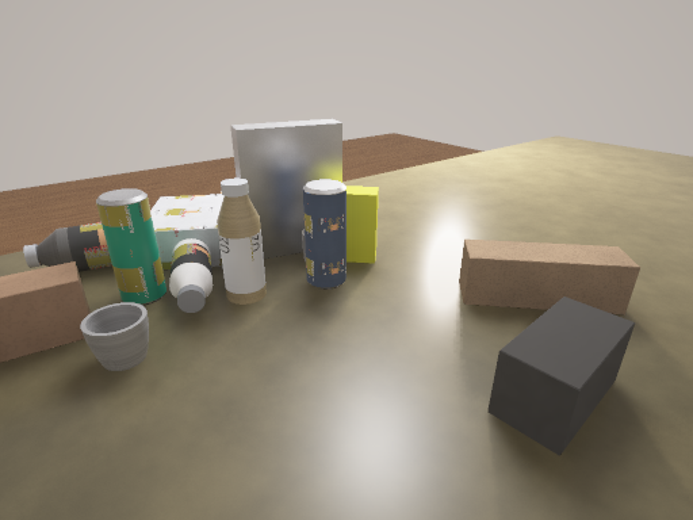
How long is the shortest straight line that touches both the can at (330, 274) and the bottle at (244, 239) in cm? about 5.5 centimetres
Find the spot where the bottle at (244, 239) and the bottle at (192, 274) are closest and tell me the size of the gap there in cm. about 1.4 centimetres
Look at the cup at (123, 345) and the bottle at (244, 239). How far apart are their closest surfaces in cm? about 10.7 centimetres
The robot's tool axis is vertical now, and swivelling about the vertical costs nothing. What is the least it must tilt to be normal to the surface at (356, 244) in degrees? about 90 degrees
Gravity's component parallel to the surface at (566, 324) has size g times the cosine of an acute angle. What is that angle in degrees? about 90 degrees
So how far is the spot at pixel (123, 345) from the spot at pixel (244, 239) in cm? about 16.6 centimetres
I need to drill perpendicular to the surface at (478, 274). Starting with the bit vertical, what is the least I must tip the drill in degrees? about 90 degrees
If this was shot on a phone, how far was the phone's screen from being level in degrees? about 64 degrees
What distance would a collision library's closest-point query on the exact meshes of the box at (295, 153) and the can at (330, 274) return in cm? about 7.2 centimetres
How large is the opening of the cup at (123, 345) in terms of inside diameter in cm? about 5.0 centimetres
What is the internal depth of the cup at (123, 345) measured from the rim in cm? about 3.9 centimetres
